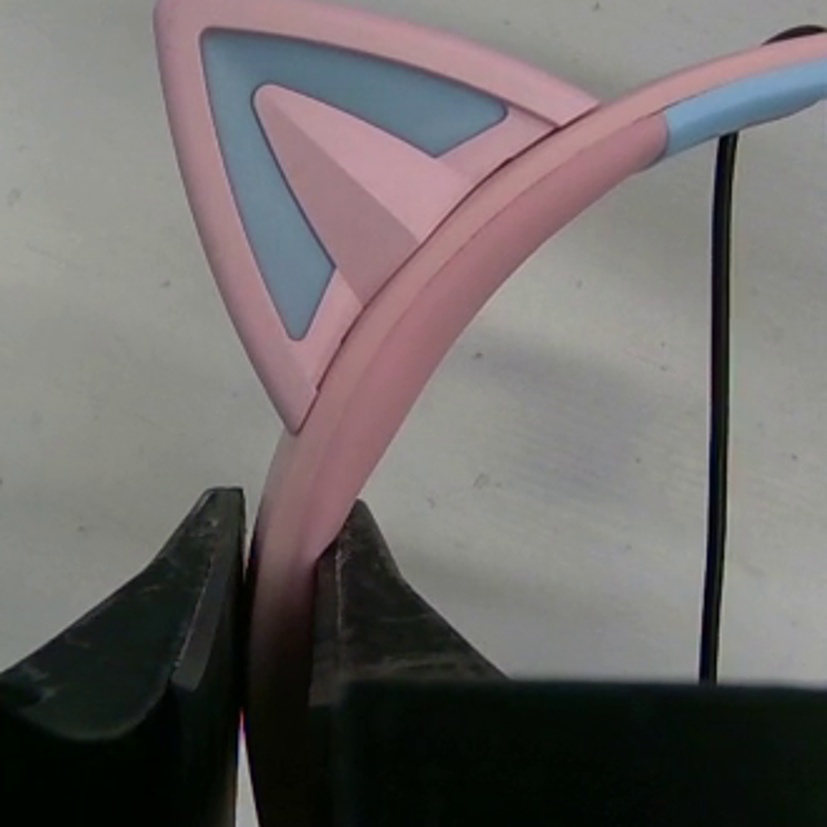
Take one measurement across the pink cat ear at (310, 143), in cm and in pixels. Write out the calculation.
Real size: about 4.3 cm
Endpoints: (158, 4), (420, 244)
Apparent size = sqrt((420 - 158)^2 + (244 - 4)^2) = 355 px
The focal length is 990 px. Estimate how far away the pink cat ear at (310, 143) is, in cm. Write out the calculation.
Distance = focal length * real size / apparent size = 990 * 4.3 / 355 = 12.0 cm
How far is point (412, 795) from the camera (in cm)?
3.5
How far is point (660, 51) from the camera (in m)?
0.365
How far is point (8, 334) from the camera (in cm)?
35.5
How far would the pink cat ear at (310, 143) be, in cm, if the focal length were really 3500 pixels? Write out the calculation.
Distance = focal length * real size / apparent size = 3500 * 4.3 / 355 = 42.4 cm
